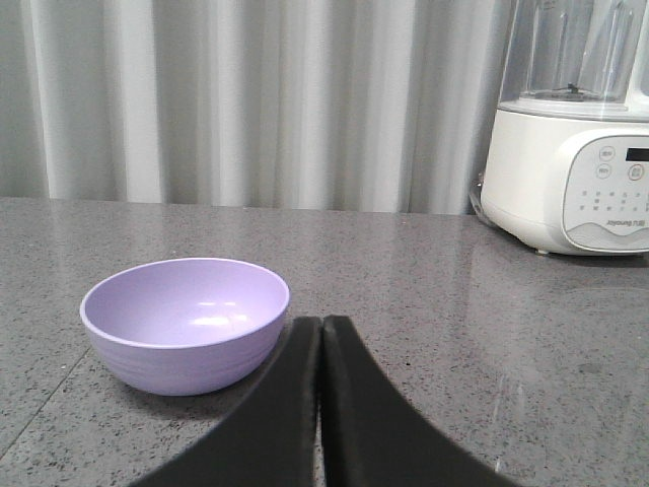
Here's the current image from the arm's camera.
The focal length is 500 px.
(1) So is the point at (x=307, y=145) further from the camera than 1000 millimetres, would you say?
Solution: No.
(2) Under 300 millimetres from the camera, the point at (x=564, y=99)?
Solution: No.
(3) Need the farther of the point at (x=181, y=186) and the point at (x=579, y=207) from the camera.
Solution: The point at (x=181, y=186).
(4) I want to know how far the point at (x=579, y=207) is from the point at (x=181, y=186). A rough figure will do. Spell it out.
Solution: Five hundred sixty-one millimetres.
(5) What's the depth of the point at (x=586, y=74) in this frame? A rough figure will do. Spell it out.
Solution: Six hundred thirty-five millimetres.
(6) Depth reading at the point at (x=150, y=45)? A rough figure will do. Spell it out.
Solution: Seven hundred eight millimetres.
